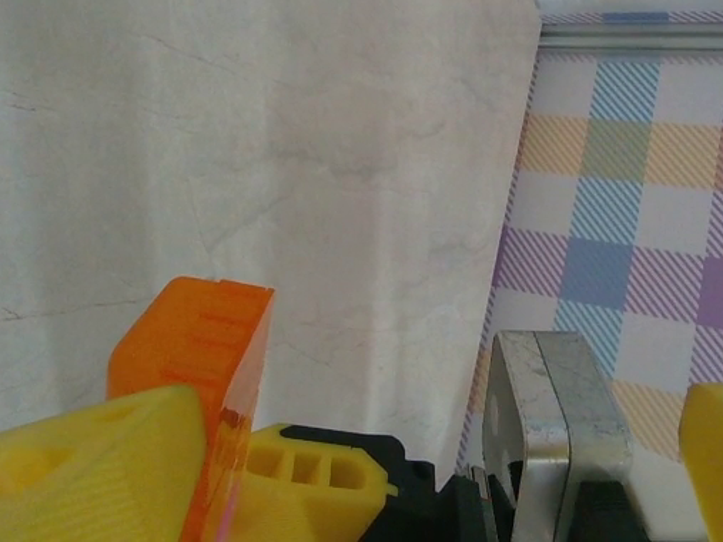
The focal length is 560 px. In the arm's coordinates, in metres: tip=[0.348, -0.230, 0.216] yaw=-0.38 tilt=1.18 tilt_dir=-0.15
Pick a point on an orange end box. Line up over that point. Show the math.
Orange end box: at (196, 335)
Going straight down, the gripper lands at: (246, 364)
Gap right in the image ~ -0.004 m
Gap up in the image ~ 0.006 m
Image right, in the arm's axes = (cos(yaw), sin(yaw)) = (cos(-0.38), sin(-0.38)) = (0.929, -0.371)
Image up, in the arm's axes = (-sin(yaw), cos(yaw)) = (0.371, 0.929)
Move = gap right * image right + gap up * image up = -0.004 * (0.929, -0.371) + 0.006 * (0.371, 0.929) = (-0.001, 0.007) m
Target = tip + move = (0.348, -0.230) + (-0.001, 0.007) = (0.347, -0.223) m
Distance to move = sqrt((-0.001)**2 + 0.007**2) = 0.007 m
Already lined up (within 0.02 m)? 0.007 < 0.02, so yes
